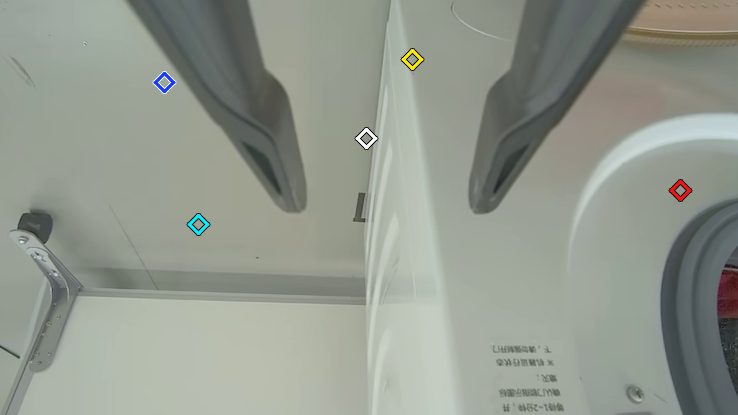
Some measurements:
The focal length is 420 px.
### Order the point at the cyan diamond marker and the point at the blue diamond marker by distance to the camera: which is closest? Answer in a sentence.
The point at the blue diamond marker sits closer.

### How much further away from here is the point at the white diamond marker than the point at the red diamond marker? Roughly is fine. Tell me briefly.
0.35 meters, approximately.

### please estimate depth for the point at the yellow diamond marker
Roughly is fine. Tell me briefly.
Maybe 0.35 meters.

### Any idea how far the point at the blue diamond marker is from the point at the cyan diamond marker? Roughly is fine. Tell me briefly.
About 0.31 meters apart.

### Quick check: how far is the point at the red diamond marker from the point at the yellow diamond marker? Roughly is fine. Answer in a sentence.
My estimate is 0.23 meters.

